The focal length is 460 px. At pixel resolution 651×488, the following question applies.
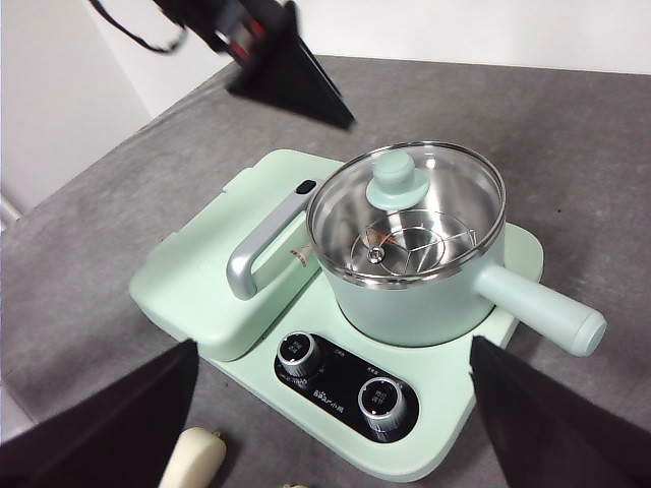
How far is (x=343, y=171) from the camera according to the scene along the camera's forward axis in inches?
15.83

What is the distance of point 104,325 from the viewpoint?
0.57 meters

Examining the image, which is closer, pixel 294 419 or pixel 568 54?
pixel 294 419

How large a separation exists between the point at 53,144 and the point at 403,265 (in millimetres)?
1432

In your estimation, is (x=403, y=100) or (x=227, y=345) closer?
(x=227, y=345)

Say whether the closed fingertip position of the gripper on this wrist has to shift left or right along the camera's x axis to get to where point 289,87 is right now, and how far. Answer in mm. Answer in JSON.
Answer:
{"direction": "left", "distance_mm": 32}

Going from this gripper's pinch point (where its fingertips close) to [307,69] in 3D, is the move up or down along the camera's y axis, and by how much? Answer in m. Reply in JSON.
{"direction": "up", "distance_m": 0.148}

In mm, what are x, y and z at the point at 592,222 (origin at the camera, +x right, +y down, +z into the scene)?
(272, -21, 485)

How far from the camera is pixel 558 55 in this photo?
685 mm

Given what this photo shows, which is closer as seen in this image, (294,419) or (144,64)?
(294,419)

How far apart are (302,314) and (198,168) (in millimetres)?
437

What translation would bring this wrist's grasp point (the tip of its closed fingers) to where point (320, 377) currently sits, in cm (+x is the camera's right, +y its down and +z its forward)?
(-1.1, 8.1, 25.3)

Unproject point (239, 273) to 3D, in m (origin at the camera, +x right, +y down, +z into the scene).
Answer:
(-0.083, 0.028, 0.404)

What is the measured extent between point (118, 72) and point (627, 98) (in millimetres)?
1431

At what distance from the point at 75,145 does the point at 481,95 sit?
1.29 m

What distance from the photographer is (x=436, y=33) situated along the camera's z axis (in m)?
0.78

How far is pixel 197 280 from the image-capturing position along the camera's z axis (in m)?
0.45

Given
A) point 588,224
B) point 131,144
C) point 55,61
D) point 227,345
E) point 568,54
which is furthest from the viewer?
point 55,61

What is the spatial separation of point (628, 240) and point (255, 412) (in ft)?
1.31

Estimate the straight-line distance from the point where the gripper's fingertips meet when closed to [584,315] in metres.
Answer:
0.23

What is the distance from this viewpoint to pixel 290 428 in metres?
0.41

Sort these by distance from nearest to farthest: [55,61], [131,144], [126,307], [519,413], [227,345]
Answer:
[519,413] < [227,345] < [126,307] < [131,144] < [55,61]

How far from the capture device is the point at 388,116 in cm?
72.9

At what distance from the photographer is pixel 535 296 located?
12.09 inches

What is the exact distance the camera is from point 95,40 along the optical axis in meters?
1.39

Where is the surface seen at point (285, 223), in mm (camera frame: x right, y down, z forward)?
(-45, -18, 427)
